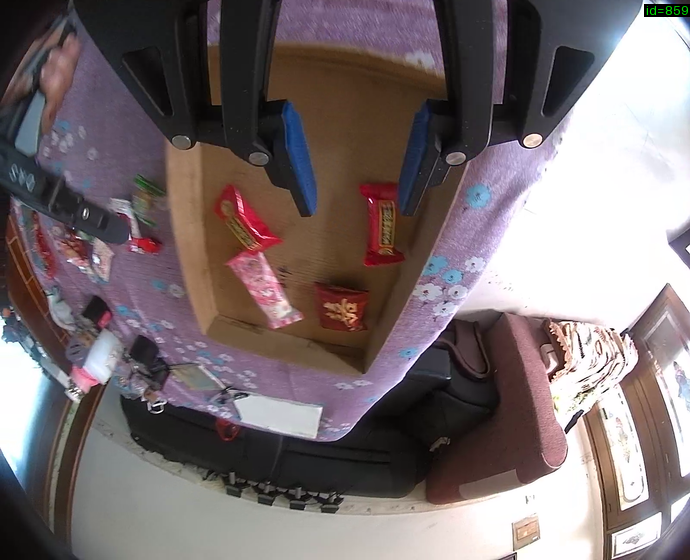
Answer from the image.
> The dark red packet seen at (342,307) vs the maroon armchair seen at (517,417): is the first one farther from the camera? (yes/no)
No.
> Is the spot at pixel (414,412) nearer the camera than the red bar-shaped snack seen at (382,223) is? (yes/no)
No.
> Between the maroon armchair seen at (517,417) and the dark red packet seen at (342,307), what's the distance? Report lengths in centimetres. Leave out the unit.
113.7
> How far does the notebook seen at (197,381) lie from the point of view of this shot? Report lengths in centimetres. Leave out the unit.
43.7
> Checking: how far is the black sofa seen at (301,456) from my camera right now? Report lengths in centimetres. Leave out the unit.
116.1
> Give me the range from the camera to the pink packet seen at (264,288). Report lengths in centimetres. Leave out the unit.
24.8
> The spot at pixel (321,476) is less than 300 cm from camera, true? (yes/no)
Yes.
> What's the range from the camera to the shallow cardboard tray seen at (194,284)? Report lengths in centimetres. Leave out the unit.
24.0
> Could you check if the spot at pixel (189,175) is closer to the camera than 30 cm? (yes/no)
Yes.
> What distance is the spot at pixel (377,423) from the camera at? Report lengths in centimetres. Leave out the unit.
132.9
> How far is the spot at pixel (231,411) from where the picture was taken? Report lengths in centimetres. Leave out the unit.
51.9
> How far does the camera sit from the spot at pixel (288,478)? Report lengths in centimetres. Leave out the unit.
109.1
